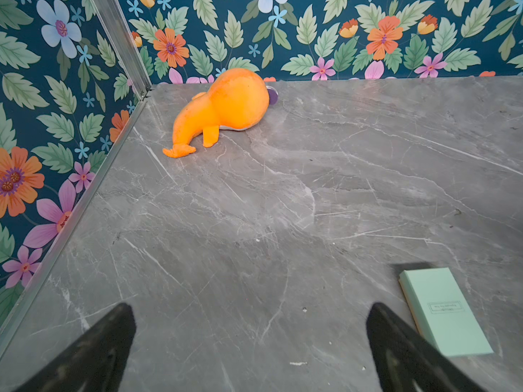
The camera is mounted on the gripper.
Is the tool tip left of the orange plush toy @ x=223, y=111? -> no
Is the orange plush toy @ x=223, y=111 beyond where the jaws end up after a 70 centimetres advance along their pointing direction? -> no
